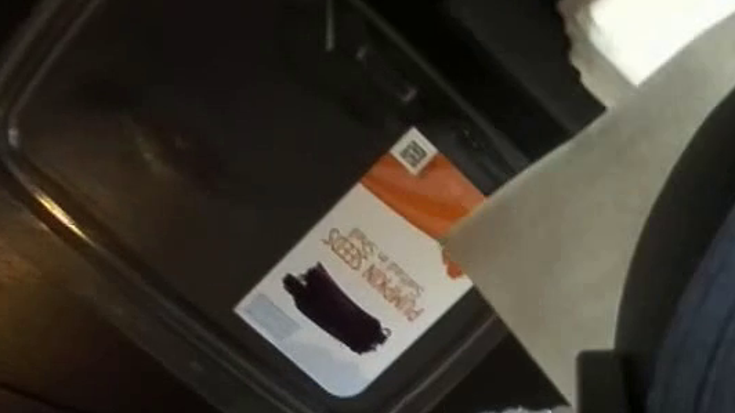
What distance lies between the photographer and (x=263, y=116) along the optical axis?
341 millimetres

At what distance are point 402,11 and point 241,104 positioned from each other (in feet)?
0.196

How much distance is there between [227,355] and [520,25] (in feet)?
0.494

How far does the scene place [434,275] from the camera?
346 millimetres

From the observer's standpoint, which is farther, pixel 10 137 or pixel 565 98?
pixel 10 137

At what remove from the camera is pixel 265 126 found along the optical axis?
342mm

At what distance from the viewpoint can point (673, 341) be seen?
12.7cm

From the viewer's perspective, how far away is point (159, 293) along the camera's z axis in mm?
361

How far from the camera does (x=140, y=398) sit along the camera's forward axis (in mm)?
372

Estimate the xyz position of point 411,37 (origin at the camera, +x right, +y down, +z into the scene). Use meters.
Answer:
(0.015, -0.053, 0.328)

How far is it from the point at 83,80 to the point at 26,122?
24 millimetres

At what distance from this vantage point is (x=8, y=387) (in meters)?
0.377

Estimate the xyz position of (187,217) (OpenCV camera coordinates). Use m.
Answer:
(-0.058, 0.004, 0.353)

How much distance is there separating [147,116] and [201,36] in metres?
0.032

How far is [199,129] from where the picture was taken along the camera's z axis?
1.132 feet

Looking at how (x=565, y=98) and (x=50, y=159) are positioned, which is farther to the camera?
(x=50, y=159)

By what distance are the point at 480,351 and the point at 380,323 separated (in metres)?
0.036

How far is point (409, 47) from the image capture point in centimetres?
32.9

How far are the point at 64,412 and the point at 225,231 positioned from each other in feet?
0.296

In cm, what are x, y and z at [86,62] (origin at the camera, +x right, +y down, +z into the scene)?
(-8.5, -4.4, 34.5)
